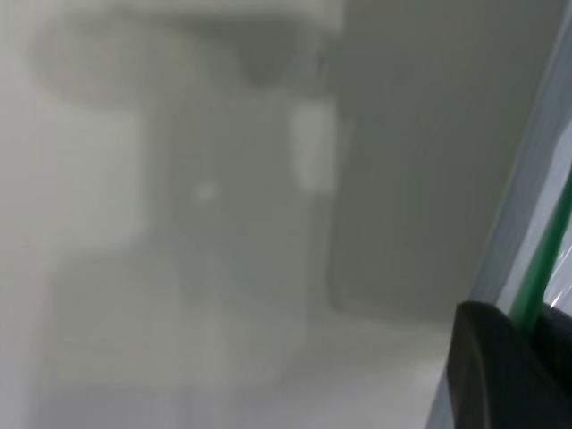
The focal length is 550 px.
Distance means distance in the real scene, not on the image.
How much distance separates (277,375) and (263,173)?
84 mm

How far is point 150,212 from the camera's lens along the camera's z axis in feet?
0.623

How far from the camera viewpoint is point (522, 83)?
20.4cm

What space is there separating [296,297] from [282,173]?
0.164ft

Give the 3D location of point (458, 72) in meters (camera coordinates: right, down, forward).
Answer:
(0.060, -0.053, 0.198)

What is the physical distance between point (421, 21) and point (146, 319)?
0.144 metres

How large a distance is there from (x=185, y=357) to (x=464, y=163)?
13.0 centimetres

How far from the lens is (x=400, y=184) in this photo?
0.682 ft

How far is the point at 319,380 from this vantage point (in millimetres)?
227

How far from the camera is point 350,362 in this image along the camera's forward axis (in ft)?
0.748

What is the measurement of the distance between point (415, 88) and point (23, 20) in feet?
0.422

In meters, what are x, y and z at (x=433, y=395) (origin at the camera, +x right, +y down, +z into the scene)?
(0.062, 0.076, 0.241)

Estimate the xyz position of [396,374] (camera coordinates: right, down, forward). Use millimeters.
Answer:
(45, 66, 235)

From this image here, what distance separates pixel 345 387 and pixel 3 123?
0.531 ft

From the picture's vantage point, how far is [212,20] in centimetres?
17.6

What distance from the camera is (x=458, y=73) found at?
19.8 cm

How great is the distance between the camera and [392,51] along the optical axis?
0.626 feet

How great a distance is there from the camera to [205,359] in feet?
0.697
